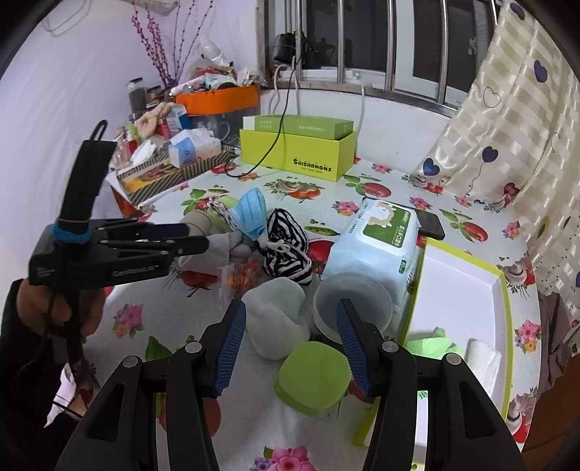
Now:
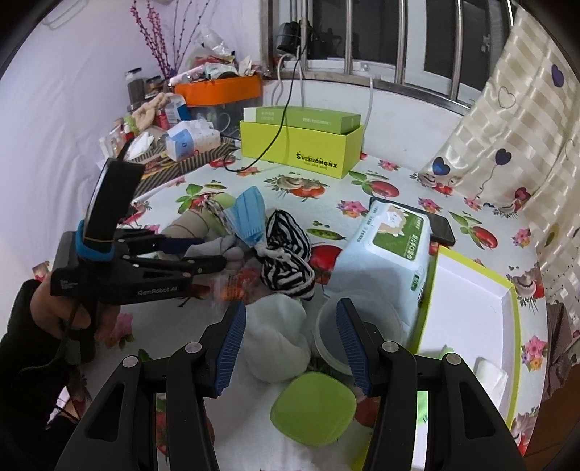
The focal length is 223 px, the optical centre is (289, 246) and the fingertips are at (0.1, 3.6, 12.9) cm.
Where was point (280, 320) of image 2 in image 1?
[282, 300]
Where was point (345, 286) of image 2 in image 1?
[339, 271]
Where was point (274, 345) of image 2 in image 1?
[277, 321]
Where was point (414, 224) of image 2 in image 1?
[401, 217]
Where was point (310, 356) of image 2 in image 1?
[310, 335]
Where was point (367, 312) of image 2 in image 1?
[359, 293]
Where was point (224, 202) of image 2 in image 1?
[228, 203]
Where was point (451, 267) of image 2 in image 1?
[441, 258]
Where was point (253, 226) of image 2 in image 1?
[256, 223]
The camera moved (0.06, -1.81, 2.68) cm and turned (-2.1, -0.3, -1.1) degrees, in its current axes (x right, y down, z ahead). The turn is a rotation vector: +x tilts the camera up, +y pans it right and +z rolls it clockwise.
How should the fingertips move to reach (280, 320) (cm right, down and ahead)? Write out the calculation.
Match in image 1: (282, 300)
Lens distortion: small
Without the rotation = (282, 300) rotated by (2.1, 0.3, 1.1) degrees = (282, 291)
Disparity in y = 291 − 320 = -29 px
Pixels from centre = 291 − 246 = 45 px
Depth = (focal length × move down − pixels from centre × move ahead) / disparity = (223 × (-1.81) − 45 × 2.68) / (-29) = (-403.63 − 120.6) / (-29) = -524.23 / (-29) = 18.1 cm
Right of the camera ≈ -0.7 cm
Down from the camera ≈ 6.3 cm
From the fingertips = (right, down, depth) − fingertips = (-0.7, 6.3, 18.1) − (0.1, 3.6, 12.9) = (-0.8, 2.7, 5.2) cm
Would closing now pinch that exact spot? no
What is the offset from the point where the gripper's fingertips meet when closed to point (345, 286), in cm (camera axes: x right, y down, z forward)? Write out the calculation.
Match in image 1: (339, 271)
Lens distortion: small
Without the rotation = (339, 271) rotated by (2.1, 0.3, 1.1) degrees = (340, 264)
Disparity in y = 264 − 286 = -22 px
Pixels from centre = 264 − 246 = 18 px
Depth = (focal length × move down − pixels from centre × move ahead) / disparity = (223 × (-1.81) − 18 × 2.68) / (-22) = (-403.63 − 48.24) / (-22) = -451.87 / (-22) = 20.5 cm
Right of the camera ≈ 5.3 cm
Down from the camera ≈ 3.8 cm
From the fingertips = (right, down, depth) − fingertips = (5.3, 3.8, 20.5) − (0.1, 3.6, 12.9) = (5.2, 0.2, 7.6) cm
Would closing now pinch that exact spot? no
